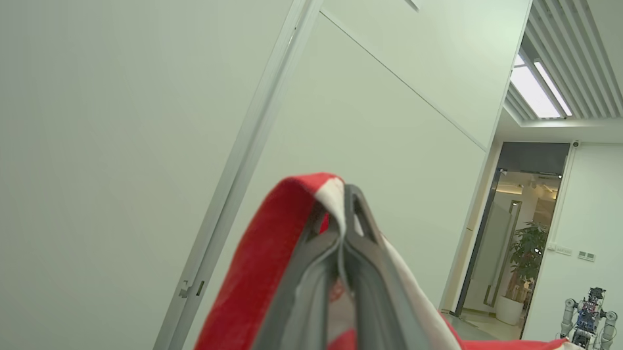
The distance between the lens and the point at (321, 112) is 854 mm.
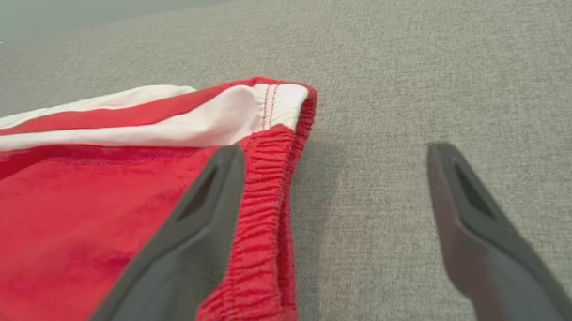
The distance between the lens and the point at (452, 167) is 94 mm.
